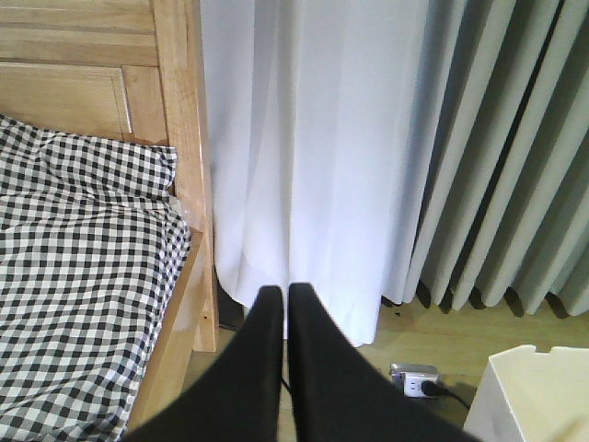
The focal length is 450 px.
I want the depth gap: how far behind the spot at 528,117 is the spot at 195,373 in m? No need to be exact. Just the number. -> 0.17
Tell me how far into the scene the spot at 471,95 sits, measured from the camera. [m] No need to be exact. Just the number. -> 0.98
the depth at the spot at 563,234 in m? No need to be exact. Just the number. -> 1.17
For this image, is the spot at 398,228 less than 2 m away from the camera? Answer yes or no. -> yes
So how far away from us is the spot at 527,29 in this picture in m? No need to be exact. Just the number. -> 0.91
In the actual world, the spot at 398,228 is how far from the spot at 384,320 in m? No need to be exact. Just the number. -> 0.31
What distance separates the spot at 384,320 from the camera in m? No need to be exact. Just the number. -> 1.32
